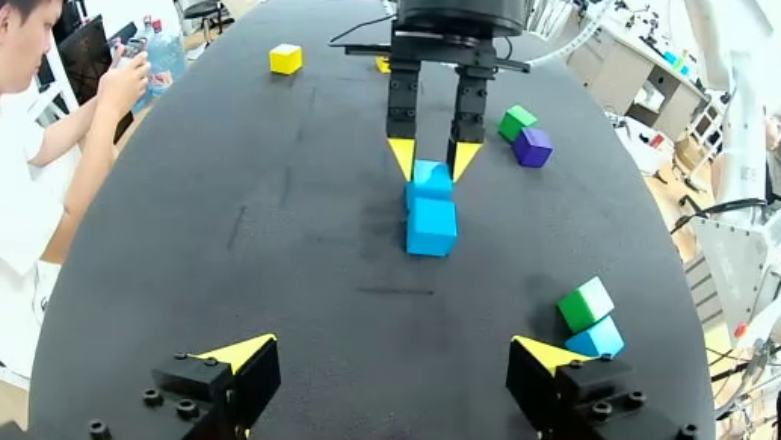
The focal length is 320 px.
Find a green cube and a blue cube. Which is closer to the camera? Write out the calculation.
Green cube: at (586, 304), depth ~ 20.1 cm
Blue cube: at (432, 218), depth ~ 22.4 cm
Compare the depths: 20.1 < 22.4
Answer: green cube
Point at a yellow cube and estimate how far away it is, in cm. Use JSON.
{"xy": [284, 58], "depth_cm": 34.3}
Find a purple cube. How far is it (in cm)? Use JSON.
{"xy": [534, 145], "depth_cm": 29.4}
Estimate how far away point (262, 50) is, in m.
0.400
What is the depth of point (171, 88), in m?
0.329
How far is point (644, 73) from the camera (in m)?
1.372
